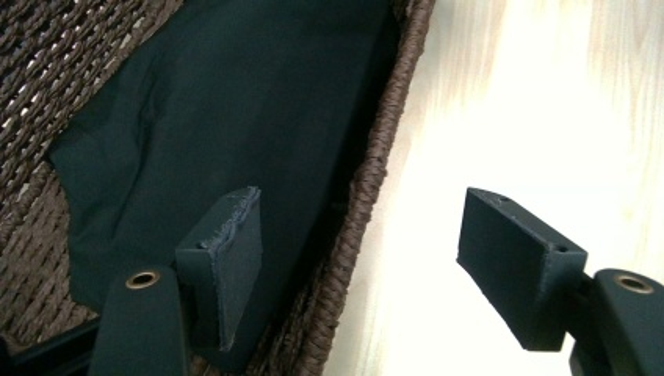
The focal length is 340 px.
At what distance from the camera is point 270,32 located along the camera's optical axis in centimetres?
24.0

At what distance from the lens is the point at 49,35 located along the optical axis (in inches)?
9.54

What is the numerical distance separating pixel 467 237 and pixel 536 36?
0.28 m

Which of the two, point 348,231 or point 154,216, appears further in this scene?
point 154,216

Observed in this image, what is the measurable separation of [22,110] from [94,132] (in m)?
0.05

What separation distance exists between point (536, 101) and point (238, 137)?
23.4 cm

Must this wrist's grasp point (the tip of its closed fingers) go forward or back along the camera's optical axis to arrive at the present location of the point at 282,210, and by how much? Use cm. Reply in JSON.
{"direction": "forward", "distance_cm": 10.1}

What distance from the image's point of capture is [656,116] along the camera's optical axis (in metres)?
0.26

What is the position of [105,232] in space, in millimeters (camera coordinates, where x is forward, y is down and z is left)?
(218, 29, 146)

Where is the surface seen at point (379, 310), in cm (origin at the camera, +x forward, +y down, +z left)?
(22.9, 8.4, -3.3)

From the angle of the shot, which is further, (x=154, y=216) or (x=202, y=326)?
(x=154, y=216)

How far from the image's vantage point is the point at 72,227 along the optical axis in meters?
0.23

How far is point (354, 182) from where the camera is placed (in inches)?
5.45

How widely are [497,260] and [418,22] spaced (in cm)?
11.7

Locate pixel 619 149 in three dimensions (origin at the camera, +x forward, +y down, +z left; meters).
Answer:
(0.253, -0.028, -0.218)

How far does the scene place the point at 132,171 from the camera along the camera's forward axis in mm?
236

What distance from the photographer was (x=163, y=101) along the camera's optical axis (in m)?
0.23

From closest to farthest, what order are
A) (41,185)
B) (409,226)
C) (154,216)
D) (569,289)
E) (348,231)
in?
(569,289)
(348,231)
(154,216)
(409,226)
(41,185)

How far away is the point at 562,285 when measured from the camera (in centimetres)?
6.8

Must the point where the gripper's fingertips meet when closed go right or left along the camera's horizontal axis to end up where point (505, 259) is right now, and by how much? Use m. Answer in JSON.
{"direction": "right", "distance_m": 0.031}

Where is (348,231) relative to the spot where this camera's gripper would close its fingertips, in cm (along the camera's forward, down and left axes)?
(1.4, 1.0, 0.4)

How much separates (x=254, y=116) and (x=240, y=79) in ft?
0.10

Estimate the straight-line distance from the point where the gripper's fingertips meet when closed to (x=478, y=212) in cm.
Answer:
3.6

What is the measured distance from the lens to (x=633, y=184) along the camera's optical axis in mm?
244

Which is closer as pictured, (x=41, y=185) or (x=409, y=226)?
(x=409, y=226)

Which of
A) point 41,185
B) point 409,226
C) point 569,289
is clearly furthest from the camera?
point 41,185

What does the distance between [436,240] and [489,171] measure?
68 millimetres
